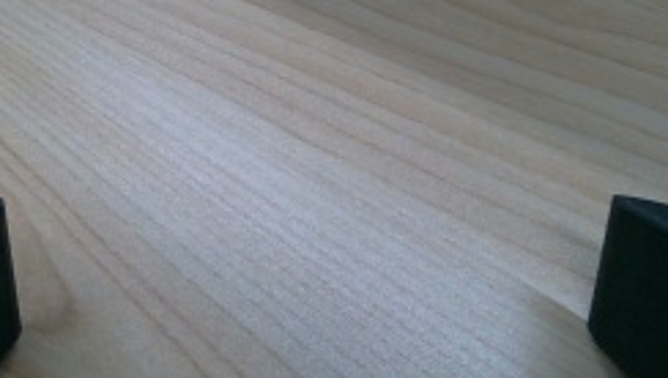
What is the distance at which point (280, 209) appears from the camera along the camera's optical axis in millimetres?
149

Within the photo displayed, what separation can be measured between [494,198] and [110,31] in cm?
12.3

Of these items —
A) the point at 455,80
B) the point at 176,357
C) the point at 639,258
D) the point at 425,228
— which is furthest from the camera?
the point at 455,80

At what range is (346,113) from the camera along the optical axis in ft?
0.56

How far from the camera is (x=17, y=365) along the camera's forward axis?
0.353 feet

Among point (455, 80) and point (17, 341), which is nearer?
point (17, 341)

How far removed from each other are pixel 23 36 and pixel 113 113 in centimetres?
4.5

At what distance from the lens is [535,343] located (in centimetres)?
13.9

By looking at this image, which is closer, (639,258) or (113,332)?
(639,258)

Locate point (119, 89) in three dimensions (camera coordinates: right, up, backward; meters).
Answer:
(-0.062, 0.029, -0.165)

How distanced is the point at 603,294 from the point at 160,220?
9.4 cm

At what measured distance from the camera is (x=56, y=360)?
0.12 m

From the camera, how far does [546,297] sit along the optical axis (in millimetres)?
146

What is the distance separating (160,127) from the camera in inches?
6.23

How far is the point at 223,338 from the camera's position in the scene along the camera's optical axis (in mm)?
128

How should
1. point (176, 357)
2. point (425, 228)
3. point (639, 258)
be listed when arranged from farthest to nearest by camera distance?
point (425, 228)
point (176, 357)
point (639, 258)

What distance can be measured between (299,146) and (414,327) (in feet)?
0.18

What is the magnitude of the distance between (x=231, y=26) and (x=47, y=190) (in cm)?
8.0

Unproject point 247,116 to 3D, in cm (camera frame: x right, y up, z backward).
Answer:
(-2.4, 2.0, -16.5)

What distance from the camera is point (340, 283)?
14.0cm

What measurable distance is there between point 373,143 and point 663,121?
0.09 m

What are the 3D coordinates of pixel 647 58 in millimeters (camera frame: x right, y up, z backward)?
(98, 42, -204)

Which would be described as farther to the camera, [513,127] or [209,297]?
[513,127]
